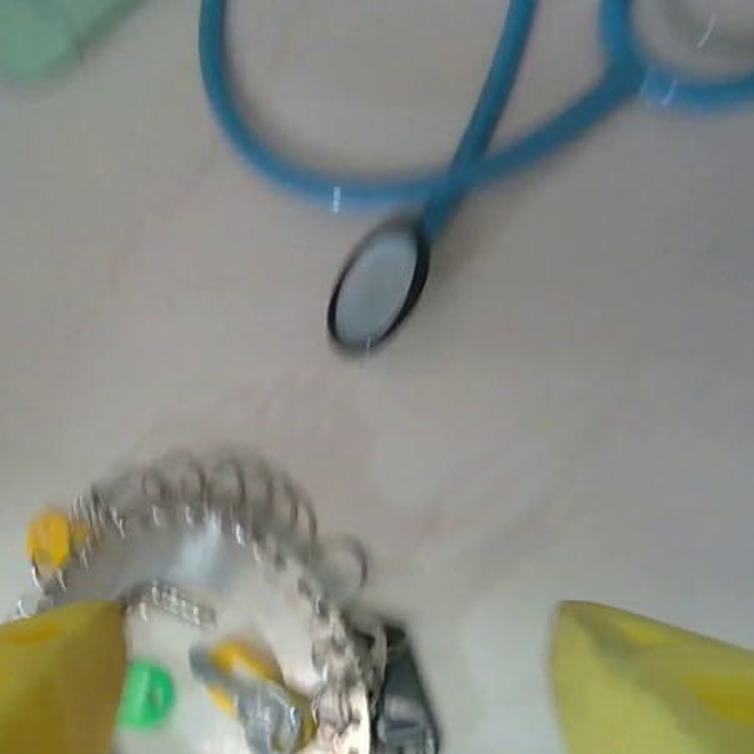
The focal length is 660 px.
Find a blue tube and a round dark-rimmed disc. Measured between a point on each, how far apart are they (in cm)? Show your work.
Blue tube: at (467, 167), depth ≈ 20.5 cm
Round dark-rimmed disc: at (379, 289), depth ≈ 21.3 cm
Difference across the image ≈ 4.6 cm
Depth difference = 21.3 − 20.5 = 0.8 cm
Total distance = √(difference across the image² + depth difference²) = √(4.6² + 0.8²) = 4.7 cm
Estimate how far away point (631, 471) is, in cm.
18.8
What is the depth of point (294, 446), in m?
0.230
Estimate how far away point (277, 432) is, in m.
0.233
